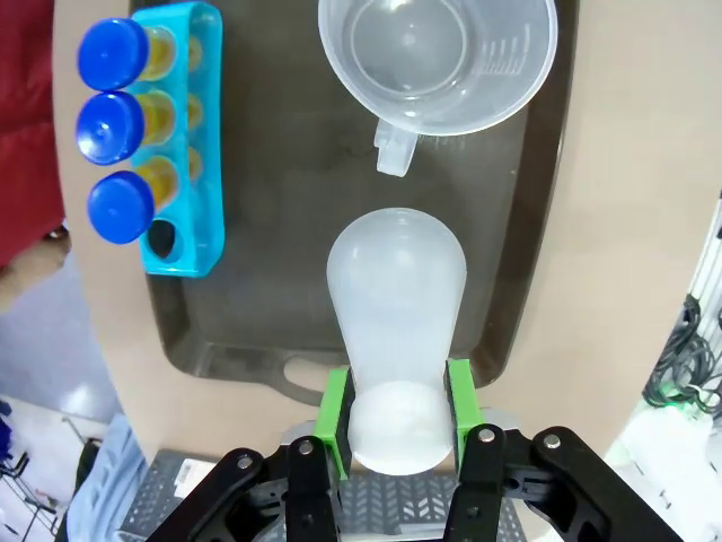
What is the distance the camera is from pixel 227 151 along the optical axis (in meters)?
0.265

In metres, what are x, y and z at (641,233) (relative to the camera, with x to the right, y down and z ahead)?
(0.245, -0.039, 0.302)

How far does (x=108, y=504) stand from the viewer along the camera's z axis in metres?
1.092

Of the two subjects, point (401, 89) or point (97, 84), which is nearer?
point (97, 84)

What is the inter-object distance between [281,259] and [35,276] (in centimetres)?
36.0

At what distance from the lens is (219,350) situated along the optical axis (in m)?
0.341

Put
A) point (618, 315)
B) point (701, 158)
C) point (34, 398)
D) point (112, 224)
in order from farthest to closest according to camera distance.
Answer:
point (34, 398)
point (618, 315)
point (701, 158)
point (112, 224)

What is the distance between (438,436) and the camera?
12.3 cm

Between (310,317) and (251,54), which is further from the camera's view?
(310,317)

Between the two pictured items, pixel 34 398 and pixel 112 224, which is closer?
pixel 112 224

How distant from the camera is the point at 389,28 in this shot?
228mm

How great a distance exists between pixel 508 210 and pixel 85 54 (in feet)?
0.924

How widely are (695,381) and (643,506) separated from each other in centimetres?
68.7

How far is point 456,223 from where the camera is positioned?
29.3 cm

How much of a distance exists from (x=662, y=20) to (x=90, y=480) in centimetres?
187.2

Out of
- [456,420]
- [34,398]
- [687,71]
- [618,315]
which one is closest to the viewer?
[456,420]

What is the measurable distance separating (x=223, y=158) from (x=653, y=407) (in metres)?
0.727

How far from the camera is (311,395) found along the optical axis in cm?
33.1

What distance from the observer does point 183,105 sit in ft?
0.649

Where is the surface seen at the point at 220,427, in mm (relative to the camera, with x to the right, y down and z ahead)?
(-153, 160, 401)

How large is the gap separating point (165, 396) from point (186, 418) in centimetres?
3.5

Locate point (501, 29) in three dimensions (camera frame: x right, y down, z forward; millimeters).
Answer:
(71, -127, 176)

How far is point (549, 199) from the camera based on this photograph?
25.5cm
